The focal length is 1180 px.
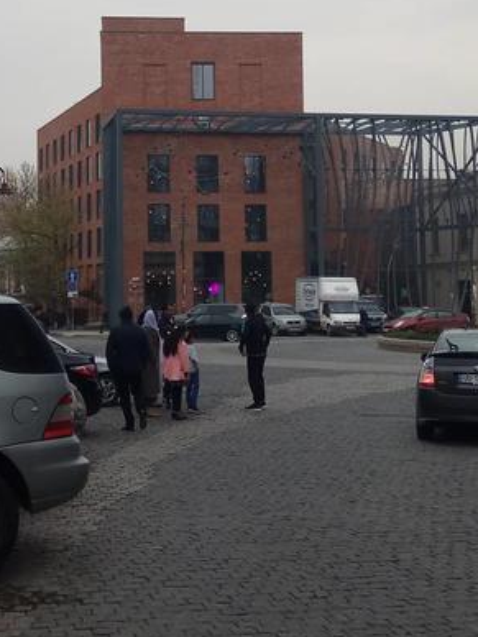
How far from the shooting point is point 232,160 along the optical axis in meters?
75.9

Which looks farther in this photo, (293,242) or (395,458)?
(293,242)

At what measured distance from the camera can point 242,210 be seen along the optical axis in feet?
250

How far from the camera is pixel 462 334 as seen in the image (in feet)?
49.6

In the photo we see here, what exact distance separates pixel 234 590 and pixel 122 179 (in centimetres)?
6691

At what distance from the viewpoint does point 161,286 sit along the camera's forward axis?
75.0 meters

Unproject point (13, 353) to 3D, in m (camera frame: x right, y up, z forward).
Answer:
(-1.46, -0.22, 7.66)

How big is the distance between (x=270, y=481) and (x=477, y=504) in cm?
219

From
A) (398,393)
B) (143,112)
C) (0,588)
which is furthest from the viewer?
(143,112)

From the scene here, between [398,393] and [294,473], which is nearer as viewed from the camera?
[294,473]

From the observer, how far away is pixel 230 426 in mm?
16760

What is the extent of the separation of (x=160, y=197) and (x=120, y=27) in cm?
1286

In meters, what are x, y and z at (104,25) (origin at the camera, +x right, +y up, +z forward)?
(-9.16, 19.93, 78.57)

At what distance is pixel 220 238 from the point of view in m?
75.9

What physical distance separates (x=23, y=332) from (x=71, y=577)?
1.60m

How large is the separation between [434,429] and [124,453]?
393cm

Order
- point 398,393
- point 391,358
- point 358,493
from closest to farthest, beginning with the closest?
1. point 358,493
2. point 398,393
3. point 391,358

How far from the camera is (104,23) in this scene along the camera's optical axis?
78.6 meters

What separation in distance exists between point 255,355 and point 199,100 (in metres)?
62.3

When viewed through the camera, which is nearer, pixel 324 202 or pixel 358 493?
pixel 358 493

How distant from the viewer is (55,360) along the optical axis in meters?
7.82

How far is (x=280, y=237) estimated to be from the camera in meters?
76.5

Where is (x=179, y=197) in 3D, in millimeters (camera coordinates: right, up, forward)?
(-3797, 7775, 75099)
